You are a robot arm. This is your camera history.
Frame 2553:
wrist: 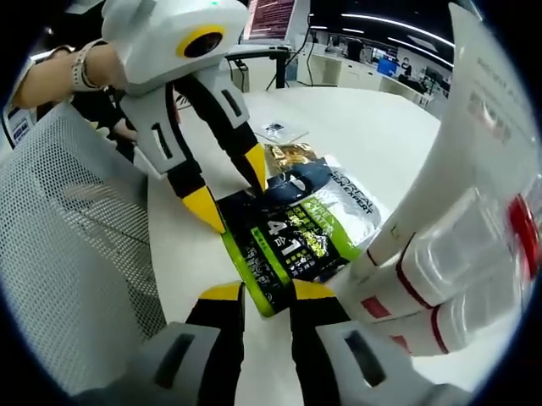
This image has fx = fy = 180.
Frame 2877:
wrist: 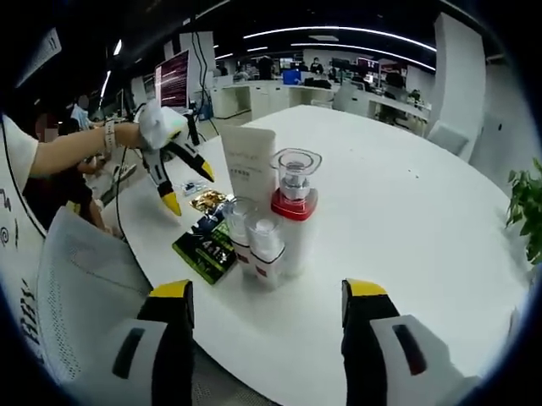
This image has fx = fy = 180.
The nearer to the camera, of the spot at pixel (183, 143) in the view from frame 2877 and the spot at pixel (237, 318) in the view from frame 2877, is the spot at pixel (237, 318) in the view from frame 2877.
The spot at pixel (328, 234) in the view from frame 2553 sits 14.5 cm from the camera.
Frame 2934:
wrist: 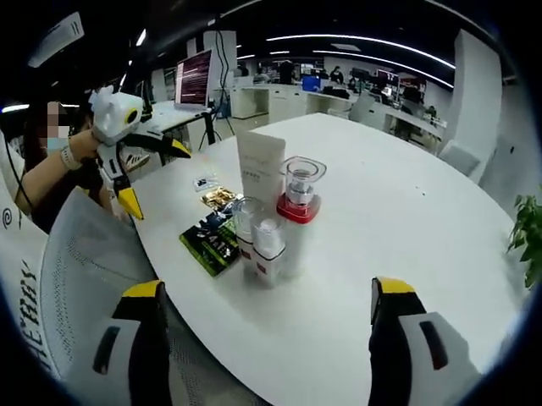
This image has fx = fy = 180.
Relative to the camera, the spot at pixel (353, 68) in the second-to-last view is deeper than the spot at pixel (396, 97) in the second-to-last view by 110.8 cm.
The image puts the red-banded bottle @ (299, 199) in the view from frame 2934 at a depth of 16.0 cm.
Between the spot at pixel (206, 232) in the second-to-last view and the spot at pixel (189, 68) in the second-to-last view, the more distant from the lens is the spot at pixel (189, 68) in the second-to-last view.
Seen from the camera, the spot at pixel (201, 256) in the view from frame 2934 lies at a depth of 26.6 cm.
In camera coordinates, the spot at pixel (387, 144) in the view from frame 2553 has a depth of 25.8 cm.
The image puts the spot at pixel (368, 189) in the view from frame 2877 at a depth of 35.9 cm.
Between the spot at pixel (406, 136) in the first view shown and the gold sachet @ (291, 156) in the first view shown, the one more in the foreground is the gold sachet @ (291, 156) in the first view shown.
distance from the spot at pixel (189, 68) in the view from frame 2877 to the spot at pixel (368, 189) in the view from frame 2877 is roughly 64.6 cm
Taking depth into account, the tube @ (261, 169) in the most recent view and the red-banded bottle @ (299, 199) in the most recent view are 4.7 cm apart.
